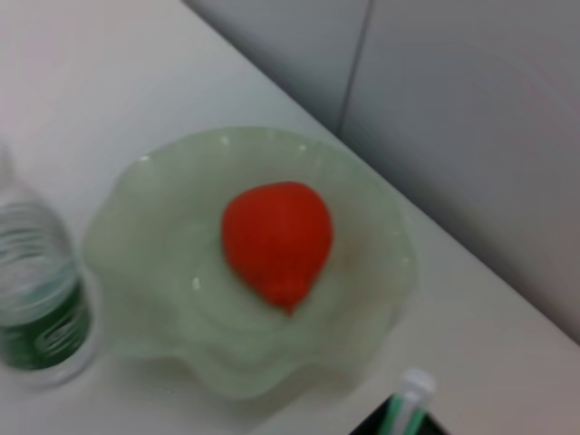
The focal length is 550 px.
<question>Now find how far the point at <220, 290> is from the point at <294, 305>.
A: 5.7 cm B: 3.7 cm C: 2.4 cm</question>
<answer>A</answer>
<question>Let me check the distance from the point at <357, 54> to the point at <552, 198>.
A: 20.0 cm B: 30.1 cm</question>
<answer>A</answer>
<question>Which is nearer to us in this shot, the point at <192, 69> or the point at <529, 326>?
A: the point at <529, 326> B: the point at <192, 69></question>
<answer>A</answer>
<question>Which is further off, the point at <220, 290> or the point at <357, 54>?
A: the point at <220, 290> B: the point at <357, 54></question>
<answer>B</answer>
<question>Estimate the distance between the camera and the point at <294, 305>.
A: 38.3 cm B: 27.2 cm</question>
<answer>A</answer>
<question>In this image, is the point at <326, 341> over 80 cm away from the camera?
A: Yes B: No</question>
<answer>B</answer>
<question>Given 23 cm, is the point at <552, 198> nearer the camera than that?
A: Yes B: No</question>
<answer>B</answer>
